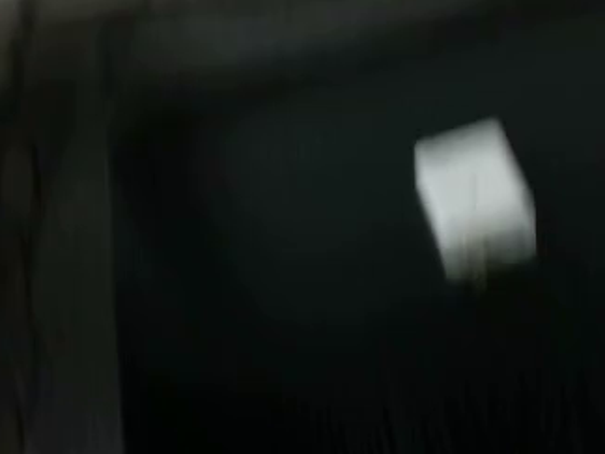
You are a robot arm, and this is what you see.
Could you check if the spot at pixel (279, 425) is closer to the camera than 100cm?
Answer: yes
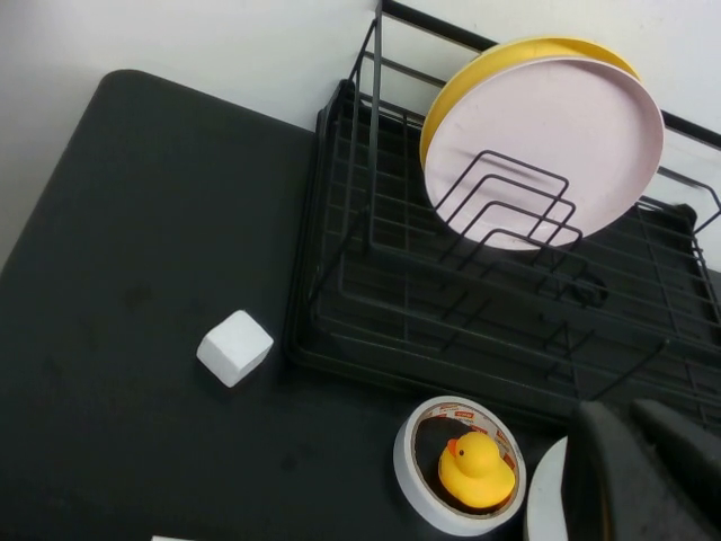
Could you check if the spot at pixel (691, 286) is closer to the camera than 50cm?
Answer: no
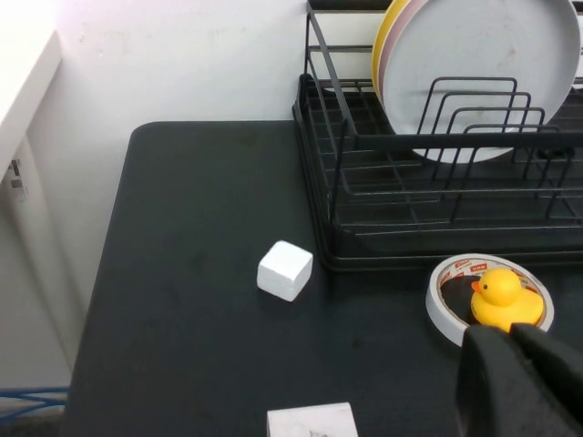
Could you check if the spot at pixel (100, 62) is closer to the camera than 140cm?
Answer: yes
